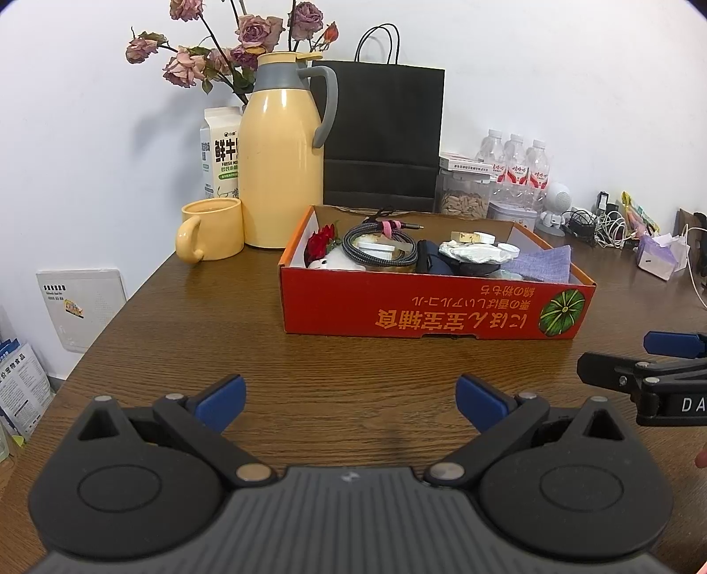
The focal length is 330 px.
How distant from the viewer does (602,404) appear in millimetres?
74

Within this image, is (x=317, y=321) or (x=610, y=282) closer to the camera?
(x=317, y=321)

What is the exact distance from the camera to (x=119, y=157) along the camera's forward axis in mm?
636

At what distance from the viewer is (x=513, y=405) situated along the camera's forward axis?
95mm

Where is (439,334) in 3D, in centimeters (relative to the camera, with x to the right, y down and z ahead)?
(8.4, 3.8, 31.3)

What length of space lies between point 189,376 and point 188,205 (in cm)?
32.5

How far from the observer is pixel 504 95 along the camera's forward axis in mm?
622

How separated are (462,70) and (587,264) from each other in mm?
507

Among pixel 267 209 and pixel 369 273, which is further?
pixel 267 209

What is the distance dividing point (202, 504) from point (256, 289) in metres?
0.360

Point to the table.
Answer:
(221, 336)

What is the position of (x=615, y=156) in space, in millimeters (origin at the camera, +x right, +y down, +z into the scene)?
(777, -410, 680)

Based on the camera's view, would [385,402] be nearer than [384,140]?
Yes

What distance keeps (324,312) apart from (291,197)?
9.68 inches

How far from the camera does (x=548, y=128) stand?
65.8cm

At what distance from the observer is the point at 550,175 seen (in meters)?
0.720

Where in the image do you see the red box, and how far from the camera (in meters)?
(435, 305), 0.295 meters

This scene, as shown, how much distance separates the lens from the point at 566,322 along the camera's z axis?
1.006 ft

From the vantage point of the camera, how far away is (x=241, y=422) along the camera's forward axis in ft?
0.718
